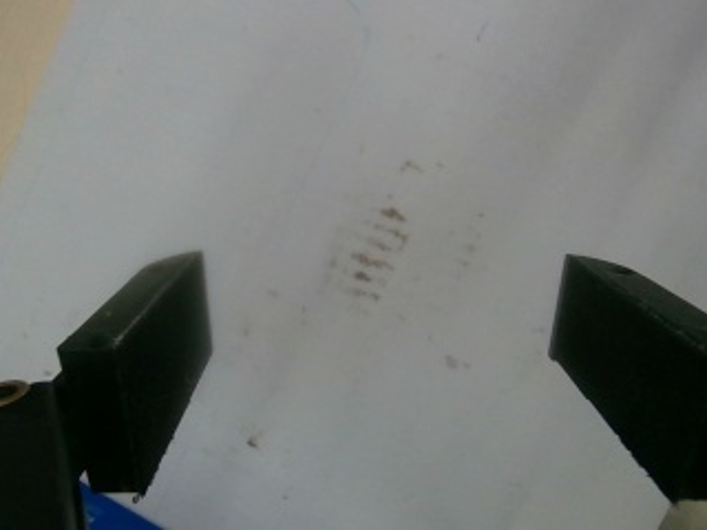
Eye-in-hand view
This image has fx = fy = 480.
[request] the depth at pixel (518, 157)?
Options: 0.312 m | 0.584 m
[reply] 0.312 m
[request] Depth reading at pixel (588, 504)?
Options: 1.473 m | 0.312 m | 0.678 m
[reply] 0.312 m
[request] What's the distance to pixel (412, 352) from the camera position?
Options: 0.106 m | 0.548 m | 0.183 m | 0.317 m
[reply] 0.317 m
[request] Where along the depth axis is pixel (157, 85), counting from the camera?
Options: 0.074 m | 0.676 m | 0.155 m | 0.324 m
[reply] 0.324 m
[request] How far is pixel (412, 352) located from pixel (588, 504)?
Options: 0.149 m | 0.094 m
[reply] 0.149 m
